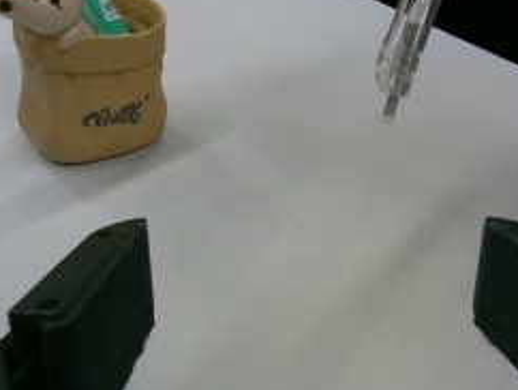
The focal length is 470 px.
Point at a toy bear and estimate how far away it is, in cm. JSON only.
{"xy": [43, 3], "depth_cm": 20.1}
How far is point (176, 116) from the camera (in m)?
0.321
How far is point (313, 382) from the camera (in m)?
0.201
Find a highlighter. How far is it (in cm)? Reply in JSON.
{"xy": [103, 18], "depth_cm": 24.9}
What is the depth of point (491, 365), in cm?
22.3
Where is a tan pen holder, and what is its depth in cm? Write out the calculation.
Location: (93, 106)
Edge pixels: (23, 76), (160, 73)
Apparent size = √((160 − 23)² + (76 − 73)²) = 137 px
Physical size ≈ 7.0 cm
Depth = focal length × physical size ÷ apparent size = 470 × 7.0 ÷ 137 = 24.0 cm
